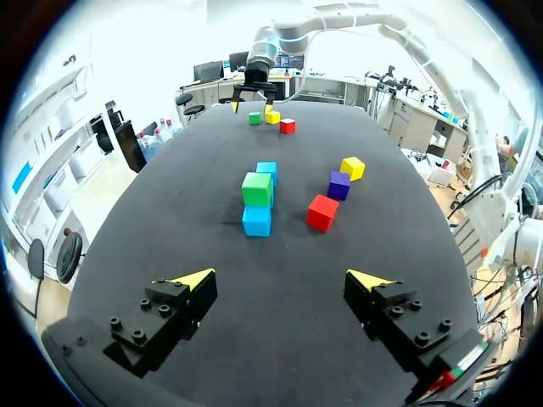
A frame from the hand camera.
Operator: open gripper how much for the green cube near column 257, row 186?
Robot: ~3.4cm
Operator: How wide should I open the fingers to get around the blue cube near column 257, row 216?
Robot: ~3.3cm
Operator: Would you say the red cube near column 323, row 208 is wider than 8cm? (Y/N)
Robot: N
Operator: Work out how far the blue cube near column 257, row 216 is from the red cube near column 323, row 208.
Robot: ~8.0cm
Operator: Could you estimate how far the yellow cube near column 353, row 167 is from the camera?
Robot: ~27.5cm
